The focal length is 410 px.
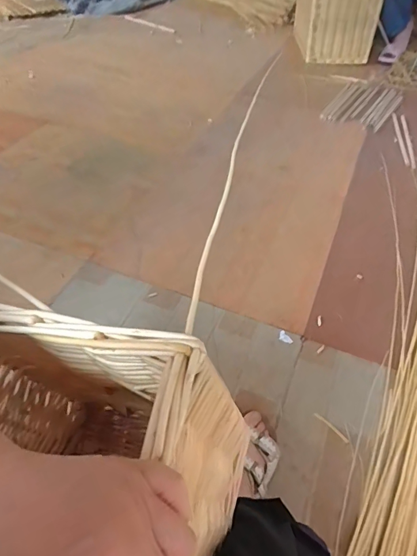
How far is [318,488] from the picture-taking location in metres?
0.721

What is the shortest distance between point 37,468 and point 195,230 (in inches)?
38.90

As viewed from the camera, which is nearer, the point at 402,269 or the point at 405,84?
the point at 402,269

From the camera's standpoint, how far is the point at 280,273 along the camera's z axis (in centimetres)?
106.8

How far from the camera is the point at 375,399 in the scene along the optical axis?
81.6cm

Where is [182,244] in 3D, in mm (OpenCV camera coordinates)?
(-74, -94, 1138)

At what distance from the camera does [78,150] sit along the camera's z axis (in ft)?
4.633

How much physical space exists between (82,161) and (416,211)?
1.051m

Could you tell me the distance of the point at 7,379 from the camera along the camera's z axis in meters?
0.402

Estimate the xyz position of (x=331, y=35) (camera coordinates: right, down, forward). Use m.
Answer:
(0.544, -1.073, 1.781)

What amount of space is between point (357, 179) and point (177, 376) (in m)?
1.235

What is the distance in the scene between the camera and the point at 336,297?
1.000 metres

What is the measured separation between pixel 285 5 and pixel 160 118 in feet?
3.815

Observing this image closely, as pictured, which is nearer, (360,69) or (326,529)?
(326,529)

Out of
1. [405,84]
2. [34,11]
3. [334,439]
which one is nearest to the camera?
[334,439]

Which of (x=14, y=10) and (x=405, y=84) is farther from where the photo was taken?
(x=14, y=10)

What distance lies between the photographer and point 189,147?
1408 millimetres

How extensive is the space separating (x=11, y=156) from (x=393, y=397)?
1.328 meters

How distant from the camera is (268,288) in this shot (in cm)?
102.4

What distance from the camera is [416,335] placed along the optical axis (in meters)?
0.911

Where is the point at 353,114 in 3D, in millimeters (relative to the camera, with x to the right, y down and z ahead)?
(570, -642, 1580)

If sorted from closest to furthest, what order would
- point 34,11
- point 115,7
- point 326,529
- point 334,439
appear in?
point 326,529, point 334,439, point 34,11, point 115,7

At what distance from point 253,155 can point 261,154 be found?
0.089 feet
